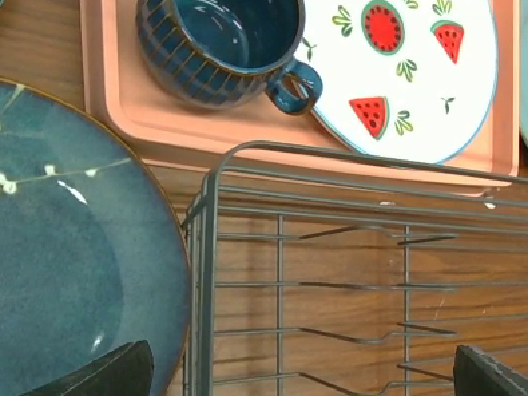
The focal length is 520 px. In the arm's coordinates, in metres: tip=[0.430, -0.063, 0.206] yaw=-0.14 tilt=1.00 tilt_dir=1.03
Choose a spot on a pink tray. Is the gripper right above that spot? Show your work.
Pink tray: pixel (182, 137)
Where the gripper would land: (201, 329)
Error right in the image ≈ 0.012 m (measured parallel to the ground, though from here the point appears left of the landing spot)
Error up in the image ≈ 0.102 m
Image right, in the arm's axes = (cos(yaw), sin(yaw)) = (cos(-0.14), sin(-0.14)) = (0.990, -0.140)
Image up, in the arm's axes = (-sin(yaw), cos(yaw)) = (0.140, 0.990)
Move = error right × image right + error up × image up = 0.012 × (0.990, -0.140) + 0.102 × (0.140, 0.990) = (0.026, 0.099) m
Goal = tip + move = (0.430, -0.063) + (0.026, 0.099) = (0.456, 0.036) m
Length of the move = √(0.026² + 0.099²) = 0.102 m
Lined up (within 0.02 m)? 0.102 ≥ 0.02, so no
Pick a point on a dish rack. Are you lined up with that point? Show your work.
Dish rack: pixel (340, 288)
Where the gripper would land: (201, 329)
Error right in the image ≈ 0.144 m
Error up in the image ≈ 0.017 m
Image right, in the arm's axes = (cos(yaw), sin(yaw)) = (cos(-0.14), sin(-0.14)) = (0.990, -0.140)
Image up, in the arm's axes = (-sin(yaw), cos(yaw)) = (0.140, 0.990)
Move = error right × image right + error up × image up = 0.144 × (0.990, -0.140) + 0.017 × (0.140, 0.990) = (0.145, -0.003) m
Goal = tip + move = (0.430, -0.063) + (0.145, -0.003) = (0.575, -0.066) m
Length of the move = √(0.145² + (-0.003)²) = 0.145 m
Lined up (within 0.02 m)? 0.145 ≥ 0.02, so no
